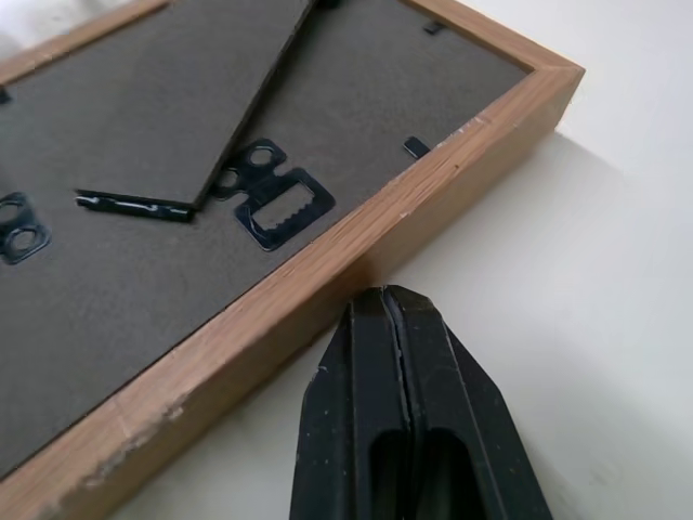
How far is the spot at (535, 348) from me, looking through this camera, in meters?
0.099 m, roughly.
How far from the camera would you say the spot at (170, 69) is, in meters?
The depth is 0.127 m.
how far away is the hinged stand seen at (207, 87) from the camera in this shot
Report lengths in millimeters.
That's 119 mm.
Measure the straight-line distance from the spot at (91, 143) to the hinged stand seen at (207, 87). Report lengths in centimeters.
I get 3.5 cm.
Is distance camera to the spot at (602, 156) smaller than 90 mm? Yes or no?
No.
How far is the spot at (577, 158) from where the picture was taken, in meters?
I'd say 0.128 m.
